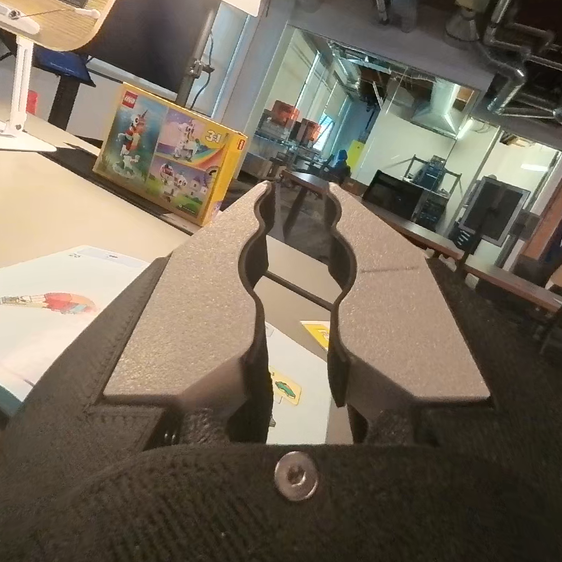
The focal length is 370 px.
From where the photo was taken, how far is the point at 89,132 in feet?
10.900

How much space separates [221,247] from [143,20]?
2164 mm

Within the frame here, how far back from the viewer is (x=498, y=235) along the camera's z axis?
5.956ft

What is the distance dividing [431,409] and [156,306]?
0.058 metres

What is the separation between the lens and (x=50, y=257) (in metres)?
0.306

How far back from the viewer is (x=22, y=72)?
48.6 centimetres

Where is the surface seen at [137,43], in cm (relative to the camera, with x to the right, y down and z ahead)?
(-73.3, -121.4, 174.8)

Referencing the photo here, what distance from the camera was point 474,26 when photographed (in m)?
3.526

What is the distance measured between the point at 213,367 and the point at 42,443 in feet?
0.090

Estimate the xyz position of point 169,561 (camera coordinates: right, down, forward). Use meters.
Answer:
(-0.013, 0.031, 0.050)

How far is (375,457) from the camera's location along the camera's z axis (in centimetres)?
5.6

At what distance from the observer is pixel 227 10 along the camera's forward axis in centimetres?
426.4

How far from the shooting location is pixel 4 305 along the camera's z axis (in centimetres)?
22.6

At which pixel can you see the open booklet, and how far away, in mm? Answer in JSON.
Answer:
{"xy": [1, 317], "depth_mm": 213}
